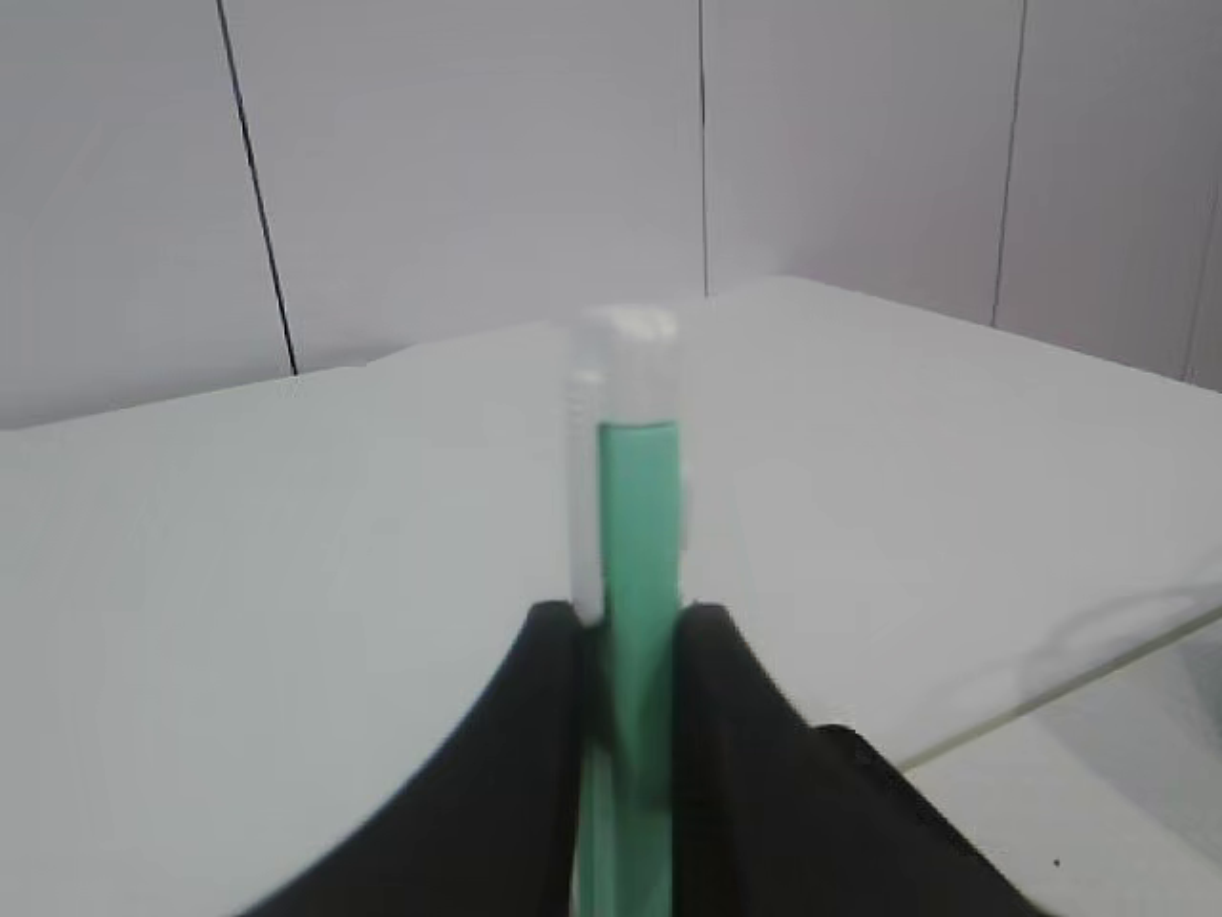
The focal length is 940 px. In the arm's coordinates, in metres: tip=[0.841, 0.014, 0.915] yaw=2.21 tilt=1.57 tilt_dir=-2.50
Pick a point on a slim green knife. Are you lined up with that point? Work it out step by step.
Slim green knife: at (636, 478)
Going straight down, the gripper lands at: (630, 675)
Offset right in the picture ~ 0.001 m
Offset up in the picture ~ 0.002 m
Picture right, in the arm's axes = (cos(yaw), sin(yaw)) = (cos(2.21), sin(2.21)) = (-0.597, 0.803)
Picture up, in the arm's axes = (-sin(yaw), cos(yaw)) = (-0.803, -0.597)
Move = offset right * picture right + offset up * picture up = 0.001 * (-0.597, 0.803) + 0.002 * (-0.803, -0.597) = (-0.002, 0.000) m
Target = tip + move = (0.841, 0.014) + (-0.002, 0.000) = (0.839, 0.014) m
Length of the move = sqrt((-0.002)**2 + 0.000**2) = 0.002 m
Lined up (within 0.02 m)? 0.002 < 0.02, so yes
